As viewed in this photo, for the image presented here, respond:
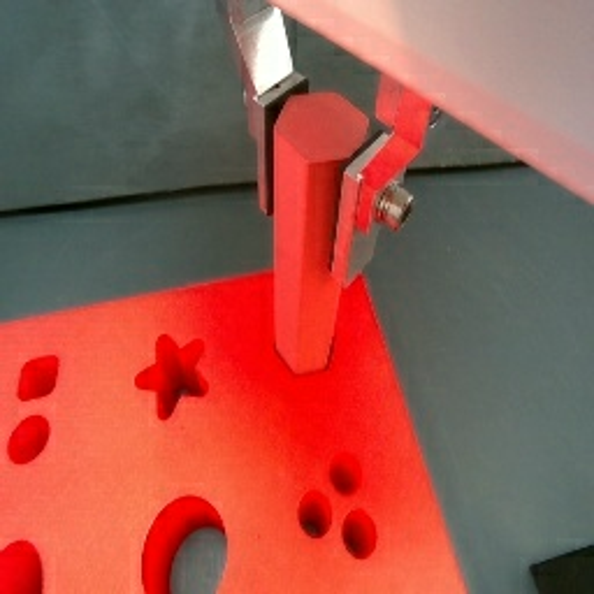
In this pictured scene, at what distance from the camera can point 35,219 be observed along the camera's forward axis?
0.30m

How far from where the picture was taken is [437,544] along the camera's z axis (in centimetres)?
15.4

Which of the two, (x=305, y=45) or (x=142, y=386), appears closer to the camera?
(x=142, y=386)

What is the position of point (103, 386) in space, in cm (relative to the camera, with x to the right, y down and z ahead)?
(-9.4, 3.3, 18.2)

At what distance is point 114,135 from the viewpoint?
30.5cm

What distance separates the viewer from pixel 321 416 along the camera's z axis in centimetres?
17.8

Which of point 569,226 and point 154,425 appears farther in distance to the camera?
point 569,226

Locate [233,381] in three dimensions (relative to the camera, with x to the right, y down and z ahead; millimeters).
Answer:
(-29, 31, 185)

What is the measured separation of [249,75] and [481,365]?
0.21 meters

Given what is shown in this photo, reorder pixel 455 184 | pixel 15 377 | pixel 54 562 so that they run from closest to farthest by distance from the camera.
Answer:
pixel 54 562, pixel 15 377, pixel 455 184

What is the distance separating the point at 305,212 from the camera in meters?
0.12

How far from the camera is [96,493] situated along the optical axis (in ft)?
0.52

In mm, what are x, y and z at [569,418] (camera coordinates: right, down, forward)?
(182, 58, 234)

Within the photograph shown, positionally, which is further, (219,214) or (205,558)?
(219,214)

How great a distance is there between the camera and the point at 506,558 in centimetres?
19.6

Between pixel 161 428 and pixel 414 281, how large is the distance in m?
0.20

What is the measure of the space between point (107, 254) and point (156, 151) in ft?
0.26

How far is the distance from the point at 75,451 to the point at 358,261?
144 mm

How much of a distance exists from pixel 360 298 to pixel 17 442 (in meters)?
0.18

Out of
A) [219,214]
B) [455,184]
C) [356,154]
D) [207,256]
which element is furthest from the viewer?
[455,184]

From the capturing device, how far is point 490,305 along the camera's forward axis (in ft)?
0.90

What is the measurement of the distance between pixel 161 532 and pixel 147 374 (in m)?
0.06

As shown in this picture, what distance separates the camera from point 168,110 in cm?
30.8
